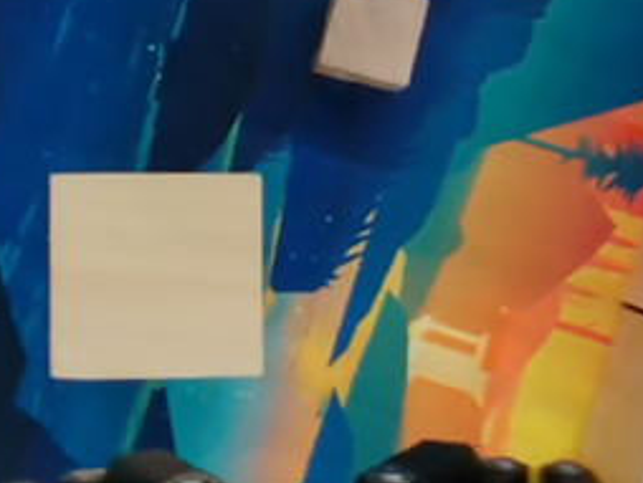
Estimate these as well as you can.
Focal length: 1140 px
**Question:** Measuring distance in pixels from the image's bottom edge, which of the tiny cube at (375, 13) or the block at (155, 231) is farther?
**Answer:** the tiny cube

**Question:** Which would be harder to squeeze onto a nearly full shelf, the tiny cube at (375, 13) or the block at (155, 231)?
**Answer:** the block

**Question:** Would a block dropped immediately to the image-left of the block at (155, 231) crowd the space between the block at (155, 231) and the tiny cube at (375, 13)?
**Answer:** no

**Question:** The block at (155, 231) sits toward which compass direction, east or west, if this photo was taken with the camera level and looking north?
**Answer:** west

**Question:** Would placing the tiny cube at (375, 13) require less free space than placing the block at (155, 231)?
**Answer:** yes

